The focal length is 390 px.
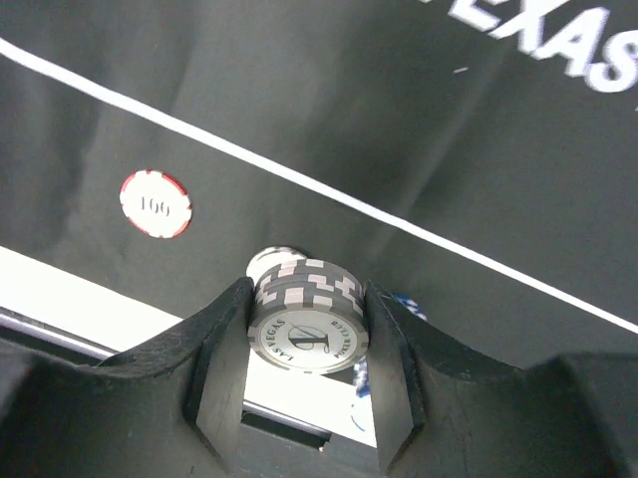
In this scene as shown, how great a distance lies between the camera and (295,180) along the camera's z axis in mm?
201

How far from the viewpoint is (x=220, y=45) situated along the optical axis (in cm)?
17.2

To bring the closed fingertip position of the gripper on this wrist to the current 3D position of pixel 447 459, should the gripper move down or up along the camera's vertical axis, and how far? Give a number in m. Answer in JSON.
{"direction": "down", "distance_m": 0.017}

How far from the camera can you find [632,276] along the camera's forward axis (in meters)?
0.20

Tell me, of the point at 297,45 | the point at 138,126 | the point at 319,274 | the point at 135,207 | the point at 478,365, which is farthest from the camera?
the point at 135,207

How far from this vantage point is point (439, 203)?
0.20 m

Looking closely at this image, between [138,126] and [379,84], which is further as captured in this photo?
[138,126]

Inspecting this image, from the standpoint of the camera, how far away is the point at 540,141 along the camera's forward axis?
0.18 m

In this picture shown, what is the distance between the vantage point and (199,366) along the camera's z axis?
0.07 m

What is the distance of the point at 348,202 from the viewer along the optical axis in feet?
0.67

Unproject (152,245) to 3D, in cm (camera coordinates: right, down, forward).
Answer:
(-9.9, 0.5, 23.5)

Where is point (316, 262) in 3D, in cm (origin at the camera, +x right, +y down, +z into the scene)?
(0.0, 0.8, 13.2)

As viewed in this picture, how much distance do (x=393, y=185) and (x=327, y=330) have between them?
3.83 inches

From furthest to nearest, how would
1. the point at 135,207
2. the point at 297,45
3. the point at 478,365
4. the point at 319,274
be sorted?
the point at 135,207 → the point at 297,45 → the point at 319,274 → the point at 478,365

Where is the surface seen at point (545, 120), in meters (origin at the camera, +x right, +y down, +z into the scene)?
(0.101, -0.051, 0.171)

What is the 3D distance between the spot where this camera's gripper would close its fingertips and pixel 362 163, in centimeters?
7.4

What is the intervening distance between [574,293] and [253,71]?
20.5 centimetres

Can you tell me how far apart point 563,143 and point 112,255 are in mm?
254

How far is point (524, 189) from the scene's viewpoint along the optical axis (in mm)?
188

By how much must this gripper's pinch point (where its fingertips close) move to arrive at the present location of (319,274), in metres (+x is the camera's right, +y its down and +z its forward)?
(0.004, -0.007, -0.021)

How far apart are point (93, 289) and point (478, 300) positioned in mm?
246

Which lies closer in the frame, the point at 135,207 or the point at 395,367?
the point at 395,367

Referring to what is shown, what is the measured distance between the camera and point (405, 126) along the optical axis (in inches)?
7.08

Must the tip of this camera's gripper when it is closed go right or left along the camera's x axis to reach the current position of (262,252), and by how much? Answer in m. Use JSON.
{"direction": "left", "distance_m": 0.028}

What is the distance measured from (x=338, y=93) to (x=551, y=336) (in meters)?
0.19

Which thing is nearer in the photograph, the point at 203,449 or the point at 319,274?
the point at 203,449

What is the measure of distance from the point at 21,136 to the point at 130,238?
0.08 m
